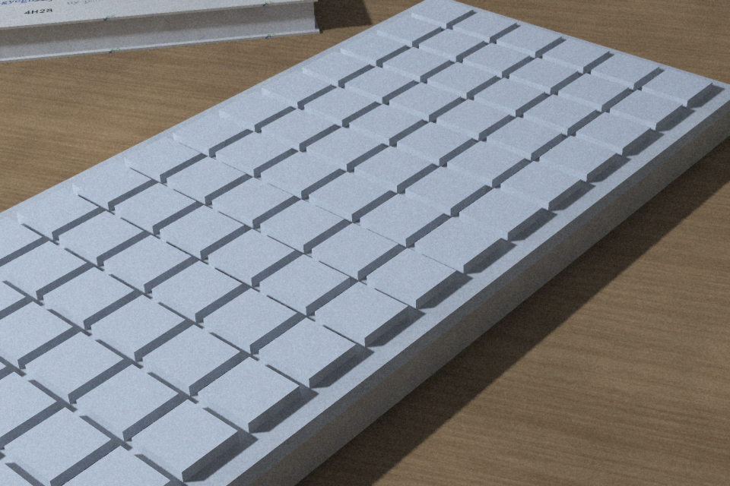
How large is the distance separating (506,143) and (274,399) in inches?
4.99

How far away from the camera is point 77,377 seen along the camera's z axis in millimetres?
276

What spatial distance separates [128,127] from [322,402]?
0.564ft

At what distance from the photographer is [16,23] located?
0.448 metres

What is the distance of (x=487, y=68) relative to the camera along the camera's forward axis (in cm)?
40.2

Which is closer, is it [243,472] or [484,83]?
[243,472]

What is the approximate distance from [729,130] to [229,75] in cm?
17.5

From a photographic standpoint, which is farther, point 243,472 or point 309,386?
point 309,386

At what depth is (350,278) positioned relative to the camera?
1.017ft

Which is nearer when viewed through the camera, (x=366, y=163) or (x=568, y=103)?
(x=366, y=163)

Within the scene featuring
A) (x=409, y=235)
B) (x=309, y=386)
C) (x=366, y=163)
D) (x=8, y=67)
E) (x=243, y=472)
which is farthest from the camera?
(x=8, y=67)

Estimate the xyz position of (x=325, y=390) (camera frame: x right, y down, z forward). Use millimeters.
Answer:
(-9, 33, 274)

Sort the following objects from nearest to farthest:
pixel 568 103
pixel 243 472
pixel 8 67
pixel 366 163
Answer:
pixel 243 472, pixel 366 163, pixel 568 103, pixel 8 67

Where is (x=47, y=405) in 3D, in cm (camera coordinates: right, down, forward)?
(-7.0, 3.6, 26.8)

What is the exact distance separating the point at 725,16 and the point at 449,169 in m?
0.181

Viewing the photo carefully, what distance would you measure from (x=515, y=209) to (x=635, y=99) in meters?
0.075

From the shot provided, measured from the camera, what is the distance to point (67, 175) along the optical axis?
38.4cm

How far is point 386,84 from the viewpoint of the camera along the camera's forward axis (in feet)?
1.289

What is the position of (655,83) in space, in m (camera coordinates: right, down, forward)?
(0.093, -0.051, 0.388)

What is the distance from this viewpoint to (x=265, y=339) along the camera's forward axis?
0.945ft

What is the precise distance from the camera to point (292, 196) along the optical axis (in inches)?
13.30

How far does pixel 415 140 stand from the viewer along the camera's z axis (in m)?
0.362

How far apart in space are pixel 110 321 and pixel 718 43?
0.265 m
